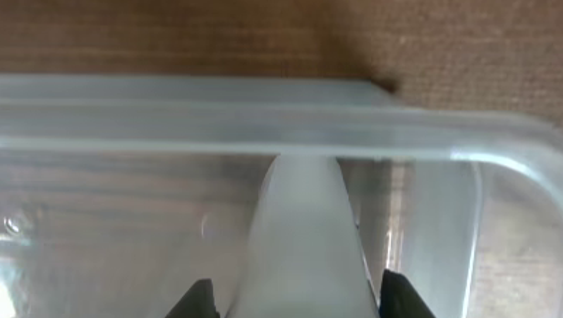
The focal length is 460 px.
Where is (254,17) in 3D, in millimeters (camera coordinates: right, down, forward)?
(-9, -49, 158)

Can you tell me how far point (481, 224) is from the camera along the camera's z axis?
0.598 feet

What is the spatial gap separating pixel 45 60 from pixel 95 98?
0.071 ft

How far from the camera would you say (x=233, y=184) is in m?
0.18

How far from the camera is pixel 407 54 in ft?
0.53

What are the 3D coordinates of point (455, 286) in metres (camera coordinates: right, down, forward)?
(0.071, 0.052, 0.191)

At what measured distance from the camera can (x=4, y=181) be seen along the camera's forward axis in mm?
180

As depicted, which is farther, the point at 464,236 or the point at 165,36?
the point at 464,236

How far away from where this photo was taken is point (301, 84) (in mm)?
165

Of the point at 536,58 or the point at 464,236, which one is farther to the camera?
the point at 464,236

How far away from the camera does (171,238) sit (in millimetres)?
186

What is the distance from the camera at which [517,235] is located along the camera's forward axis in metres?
0.18

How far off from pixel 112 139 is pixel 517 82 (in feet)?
0.50

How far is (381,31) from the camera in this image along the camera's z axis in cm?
15.8

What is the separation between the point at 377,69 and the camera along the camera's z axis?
0.16 m

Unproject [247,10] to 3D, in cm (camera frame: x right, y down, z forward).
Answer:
(-1.2, -5.2, 15.7)

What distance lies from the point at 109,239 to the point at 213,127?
6.5 cm

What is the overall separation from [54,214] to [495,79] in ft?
0.58

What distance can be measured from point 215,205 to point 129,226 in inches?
1.44

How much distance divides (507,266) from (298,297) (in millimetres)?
141

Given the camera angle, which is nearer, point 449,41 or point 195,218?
point 449,41
